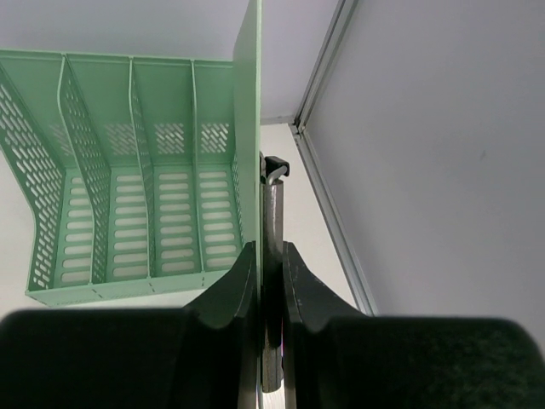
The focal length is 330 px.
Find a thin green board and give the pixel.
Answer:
(247, 128)

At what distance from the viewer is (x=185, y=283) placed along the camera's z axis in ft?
1.760

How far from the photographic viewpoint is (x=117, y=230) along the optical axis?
0.603 metres

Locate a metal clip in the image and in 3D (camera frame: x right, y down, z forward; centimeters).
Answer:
(272, 213), at (-0.1, 0.2, 12.5)

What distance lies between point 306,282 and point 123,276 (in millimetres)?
551

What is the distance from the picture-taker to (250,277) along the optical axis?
99mm

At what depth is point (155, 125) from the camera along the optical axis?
22.16 inches

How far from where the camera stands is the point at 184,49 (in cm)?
59.2

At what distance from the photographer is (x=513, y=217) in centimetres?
38.0

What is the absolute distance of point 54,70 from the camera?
0.438m

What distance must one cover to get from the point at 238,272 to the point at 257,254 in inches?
0.72

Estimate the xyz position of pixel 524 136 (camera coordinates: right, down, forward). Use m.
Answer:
(0.272, -0.078, 0.355)

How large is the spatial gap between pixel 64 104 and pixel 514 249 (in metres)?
0.570

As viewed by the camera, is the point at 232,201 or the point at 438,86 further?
the point at 232,201

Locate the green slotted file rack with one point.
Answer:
(119, 170)

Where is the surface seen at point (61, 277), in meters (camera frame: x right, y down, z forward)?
(-0.350, 0.113, 0.544)

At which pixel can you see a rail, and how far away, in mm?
(328, 196), 756 mm

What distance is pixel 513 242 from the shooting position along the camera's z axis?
1.264ft

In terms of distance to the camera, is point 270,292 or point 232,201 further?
point 232,201

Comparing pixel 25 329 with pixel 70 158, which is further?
pixel 70 158

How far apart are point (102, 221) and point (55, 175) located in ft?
0.390
